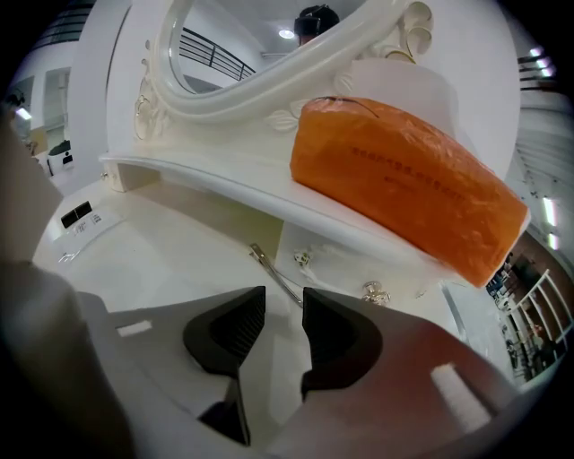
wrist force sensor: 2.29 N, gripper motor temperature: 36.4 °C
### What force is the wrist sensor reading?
2.29 N

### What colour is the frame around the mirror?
White or cream

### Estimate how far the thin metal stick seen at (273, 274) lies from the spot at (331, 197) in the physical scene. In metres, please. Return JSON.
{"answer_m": 0.096}

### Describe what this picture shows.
A gripper with black fingertips reaches over a white dressing table with a mirror, where a thin metal item lies on the surface and a plastic-wrapped package sits on a shelf.

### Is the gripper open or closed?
The gripper is partly open, with a gap between its black fingertips.

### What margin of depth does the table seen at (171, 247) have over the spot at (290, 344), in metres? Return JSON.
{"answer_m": 0.047}

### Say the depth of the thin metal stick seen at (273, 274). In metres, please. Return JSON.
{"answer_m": 0.138}

